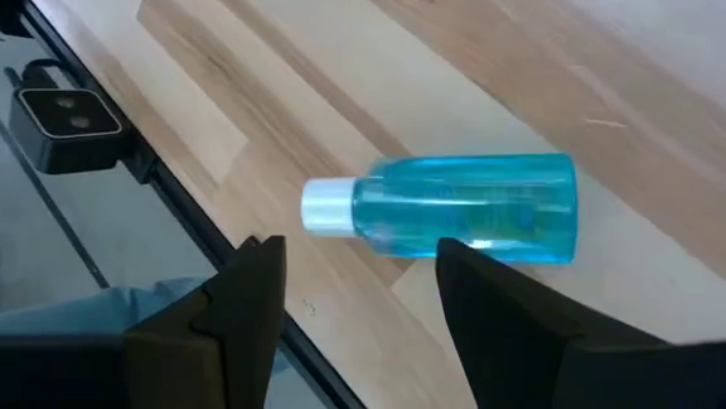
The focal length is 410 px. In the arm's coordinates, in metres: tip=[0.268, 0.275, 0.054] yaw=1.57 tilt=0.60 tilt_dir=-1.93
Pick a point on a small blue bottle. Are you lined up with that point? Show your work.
Small blue bottle: pixel (492, 201)
Going straight down, the gripper lands at: (413, 221)
Error right in the image ≈ 0.024 m
Error up in the image ≈ 0.010 m
Image right, in the arm's axes = (cos(yaw), sin(yaw)) = (cos(1.57), sin(1.57)) = (0.001, 1.000)
Image up, in the arm's axes = (-sin(yaw), cos(yaw)) = (-1.000, 0.001)
Move = error right × image right + error up × image up = 0.024 × (0.001, 1.000) + 0.010 × (-1.000, 0.001) = (-0.010, 0.024) m
Target = tip + move = (0.268, 0.275) + (-0.010, 0.024) = (0.258, 0.299) m
Distance to move = √((-0.010)² + 0.024²) = 0.026 m
Lined up (within 0.02 m)? 0.026 ≥ 0.02, so no
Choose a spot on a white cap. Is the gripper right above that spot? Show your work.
White cap: pixel (327, 213)
Going straight down, the gripper lands at: (413, 221)
Error right in the image ≈ -0.033 m
Error up in the image ≈ 0.000 m
Image right, in the arm's axes = (cos(yaw), sin(yaw)) = (cos(1.57), sin(1.57)) = (0.001, 1.000)
Image up, in the arm's axes = (-sin(yaw), cos(yaw)) = (-1.000, 0.001)
Move = error right × image right + error up × image up = -0.033 × (0.001, 1.000) + 0.000 × (-1.000, 0.001) = (0.000, -0.033) m
Target = tip + move = (0.268, 0.275) + (0.000, -0.033) = (0.268, 0.242) m
Distance to move = √(0.000² + (-0.033)²) = 0.033 m
Lined up (within 0.02 m)? 0.033 ≥ 0.02, so no
